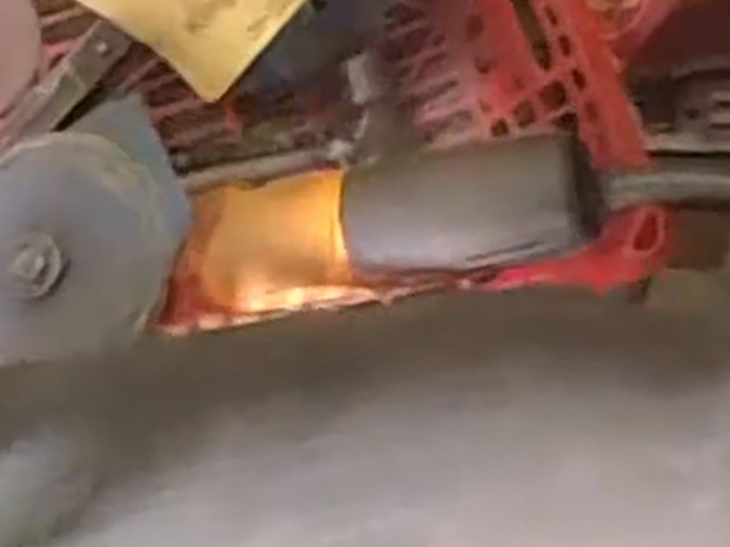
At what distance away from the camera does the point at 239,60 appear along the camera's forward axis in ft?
2.002

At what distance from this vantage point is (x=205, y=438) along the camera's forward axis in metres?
0.182

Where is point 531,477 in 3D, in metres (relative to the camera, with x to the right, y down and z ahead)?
(0.028, 0.034, 0.212)

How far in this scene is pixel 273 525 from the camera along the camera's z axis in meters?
0.178

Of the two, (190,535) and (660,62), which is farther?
(660,62)

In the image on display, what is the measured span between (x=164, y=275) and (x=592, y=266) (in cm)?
18.4

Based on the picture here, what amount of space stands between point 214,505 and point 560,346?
9.9cm

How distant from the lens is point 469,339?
0.236m

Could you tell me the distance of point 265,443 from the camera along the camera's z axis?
0.186 metres

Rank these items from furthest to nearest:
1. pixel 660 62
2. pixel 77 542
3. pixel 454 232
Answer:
pixel 660 62, pixel 454 232, pixel 77 542

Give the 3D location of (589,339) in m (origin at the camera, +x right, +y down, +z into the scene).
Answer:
(0.046, 0.014, 0.260)

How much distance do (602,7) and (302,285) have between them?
0.190m

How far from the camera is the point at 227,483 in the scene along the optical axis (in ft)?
0.581

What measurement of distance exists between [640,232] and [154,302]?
0.210m

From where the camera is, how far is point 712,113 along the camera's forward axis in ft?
2.144

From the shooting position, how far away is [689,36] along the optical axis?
0.579 m

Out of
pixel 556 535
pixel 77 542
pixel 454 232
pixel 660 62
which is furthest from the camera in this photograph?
pixel 660 62

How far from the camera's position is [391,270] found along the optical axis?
0.536 meters

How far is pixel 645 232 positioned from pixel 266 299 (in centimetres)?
16.8

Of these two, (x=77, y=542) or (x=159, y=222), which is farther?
(x=159, y=222)

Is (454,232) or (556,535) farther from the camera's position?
(454,232)

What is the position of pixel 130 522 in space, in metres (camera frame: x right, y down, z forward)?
(-0.031, 0.033, 0.165)

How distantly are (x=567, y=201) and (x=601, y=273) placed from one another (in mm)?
34
